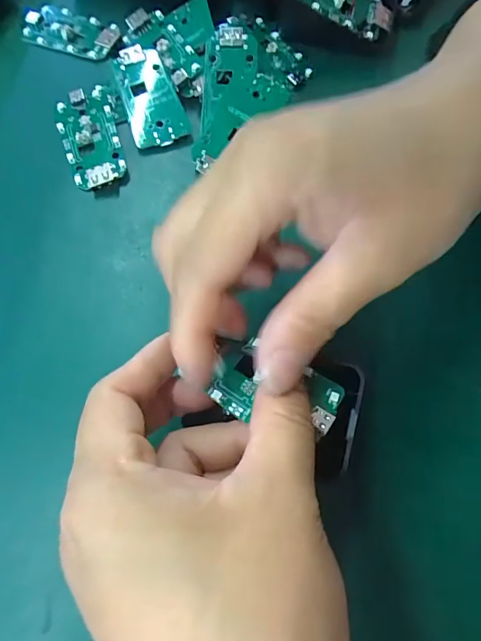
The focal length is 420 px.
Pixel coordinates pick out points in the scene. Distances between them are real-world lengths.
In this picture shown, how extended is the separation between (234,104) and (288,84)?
4.6 cm

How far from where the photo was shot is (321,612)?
0.300 ft

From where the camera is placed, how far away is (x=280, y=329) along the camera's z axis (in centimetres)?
13.3

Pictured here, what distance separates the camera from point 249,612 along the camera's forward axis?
0.291 feet

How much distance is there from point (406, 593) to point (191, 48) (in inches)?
11.63

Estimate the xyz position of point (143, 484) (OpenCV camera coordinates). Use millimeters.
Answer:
(-25, 42, 109)

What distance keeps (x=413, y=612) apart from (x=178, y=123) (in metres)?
0.259

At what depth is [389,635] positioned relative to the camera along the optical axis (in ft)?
0.546

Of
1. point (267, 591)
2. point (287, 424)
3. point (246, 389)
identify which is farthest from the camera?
point (246, 389)

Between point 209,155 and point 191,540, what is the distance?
7.43 inches

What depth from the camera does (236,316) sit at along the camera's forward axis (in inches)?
6.25

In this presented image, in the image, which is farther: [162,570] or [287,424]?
[287,424]

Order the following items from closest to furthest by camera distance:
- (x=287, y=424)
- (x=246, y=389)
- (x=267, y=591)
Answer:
(x=267, y=591) → (x=287, y=424) → (x=246, y=389)

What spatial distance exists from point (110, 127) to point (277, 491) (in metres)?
0.212

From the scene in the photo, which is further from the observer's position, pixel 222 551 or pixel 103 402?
pixel 103 402

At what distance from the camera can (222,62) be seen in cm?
23.4

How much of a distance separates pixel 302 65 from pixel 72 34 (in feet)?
0.473

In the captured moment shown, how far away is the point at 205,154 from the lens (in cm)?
22.5

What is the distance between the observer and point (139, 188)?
230mm

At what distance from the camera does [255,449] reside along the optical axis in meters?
0.124

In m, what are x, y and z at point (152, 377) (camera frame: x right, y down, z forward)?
(-0.031, 0.020, 0.148)

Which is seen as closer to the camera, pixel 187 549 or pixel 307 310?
pixel 187 549

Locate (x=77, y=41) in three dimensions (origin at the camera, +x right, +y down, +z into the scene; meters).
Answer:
(-0.101, -0.174, 0.263)
